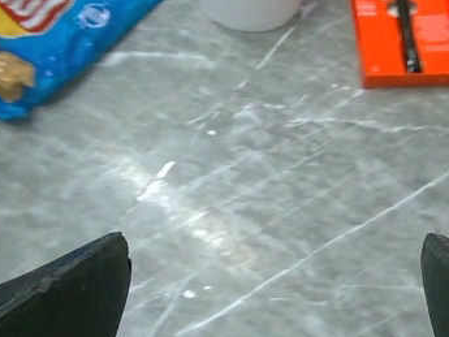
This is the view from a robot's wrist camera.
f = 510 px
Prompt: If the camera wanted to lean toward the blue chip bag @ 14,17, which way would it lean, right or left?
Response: left

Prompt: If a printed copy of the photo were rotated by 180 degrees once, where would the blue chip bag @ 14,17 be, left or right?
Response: right

